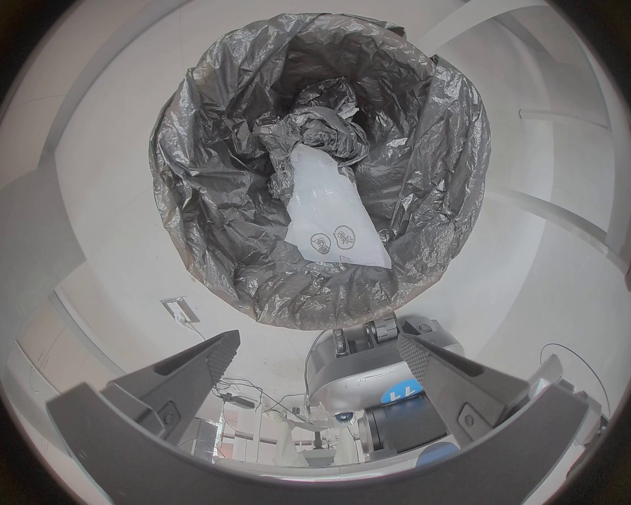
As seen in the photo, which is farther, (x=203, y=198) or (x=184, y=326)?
(x=184, y=326)

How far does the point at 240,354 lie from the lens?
1.950ft

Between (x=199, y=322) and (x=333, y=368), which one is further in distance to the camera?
(x=199, y=322)

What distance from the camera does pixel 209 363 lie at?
63mm

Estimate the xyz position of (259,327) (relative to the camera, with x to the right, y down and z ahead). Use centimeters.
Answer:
(-18.3, 24.3, 51.2)

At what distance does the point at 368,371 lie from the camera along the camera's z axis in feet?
0.922

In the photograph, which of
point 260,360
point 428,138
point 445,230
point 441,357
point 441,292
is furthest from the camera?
point 260,360

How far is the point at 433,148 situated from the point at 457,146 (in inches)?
0.66

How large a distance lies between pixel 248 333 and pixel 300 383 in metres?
0.466

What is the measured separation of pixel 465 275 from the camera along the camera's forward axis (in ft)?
1.484

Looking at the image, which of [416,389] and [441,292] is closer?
[416,389]

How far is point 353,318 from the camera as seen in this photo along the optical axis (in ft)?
0.472

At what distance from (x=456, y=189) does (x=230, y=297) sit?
192mm

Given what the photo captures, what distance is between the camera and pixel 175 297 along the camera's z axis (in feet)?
1.457

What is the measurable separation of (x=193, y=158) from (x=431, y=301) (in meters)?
0.638

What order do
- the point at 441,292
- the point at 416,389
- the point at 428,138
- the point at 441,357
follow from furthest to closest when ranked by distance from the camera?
1. the point at 441,292
2. the point at 416,389
3. the point at 428,138
4. the point at 441,357

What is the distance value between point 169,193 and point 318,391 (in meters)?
0.438

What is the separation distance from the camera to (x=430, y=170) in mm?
102

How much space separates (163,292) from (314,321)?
57.6 centimetres

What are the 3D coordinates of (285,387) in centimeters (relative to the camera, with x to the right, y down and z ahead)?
(-16.0, 72.2, 75.3)

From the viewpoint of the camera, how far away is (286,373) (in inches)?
26.48

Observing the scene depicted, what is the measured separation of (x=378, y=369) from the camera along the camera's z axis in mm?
278

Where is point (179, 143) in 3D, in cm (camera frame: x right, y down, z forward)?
(-8.3, -6.6, 7.5)
